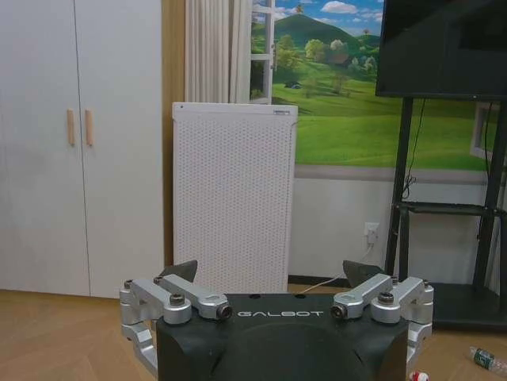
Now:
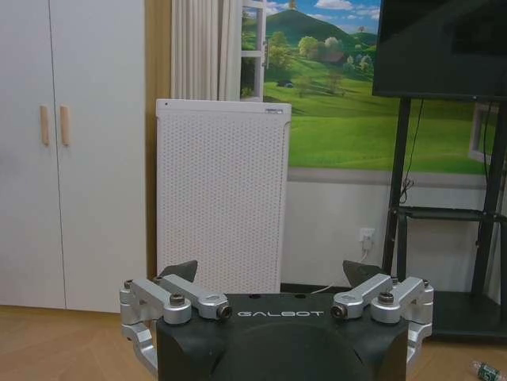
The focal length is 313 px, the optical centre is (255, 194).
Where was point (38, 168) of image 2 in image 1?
[64, 167]
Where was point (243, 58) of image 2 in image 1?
[253, 61]
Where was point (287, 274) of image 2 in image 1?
[295, 267]
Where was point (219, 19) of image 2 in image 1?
[230, 25]
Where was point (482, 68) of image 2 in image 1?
[482, 69]
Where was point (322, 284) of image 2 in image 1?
[329, 276]
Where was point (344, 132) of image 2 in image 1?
[349, 130]
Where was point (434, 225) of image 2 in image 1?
[437, 220]
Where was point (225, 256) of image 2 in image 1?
[236, 248]
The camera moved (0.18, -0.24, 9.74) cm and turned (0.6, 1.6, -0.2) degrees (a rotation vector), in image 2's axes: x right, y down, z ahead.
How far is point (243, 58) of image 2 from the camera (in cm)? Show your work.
Same point in image 1: (253, 61)
Lens distortion: small
With the camera's turn undone = (253, 61) rotated by (-0.6, -1.6, 0.2) degrees = (245, 65)
Disparity in y = 65 − 58 = 7 px, too small to triangulate
Estimated depth ≈ 173.8 cm
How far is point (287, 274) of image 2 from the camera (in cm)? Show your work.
Same point in image 1: (295, 267)
Lens distortion: small
With the camera's turn undone = (295, 267) rotated by (-0.6, -1.6, 0.2) degrees = (286, 270)
Disparity in y = 270 − 274 = -4 px, too small to triangulate
Estimated depth ≈ 190.7 cm
